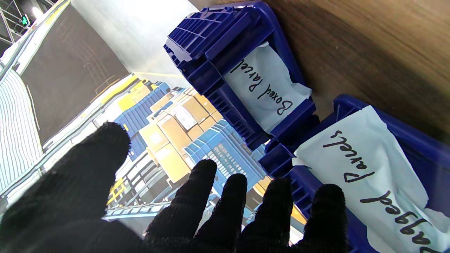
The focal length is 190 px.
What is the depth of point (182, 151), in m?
0.530
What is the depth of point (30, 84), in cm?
78.5
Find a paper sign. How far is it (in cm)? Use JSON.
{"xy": [271, 96], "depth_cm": 31.4}
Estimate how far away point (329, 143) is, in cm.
21.6
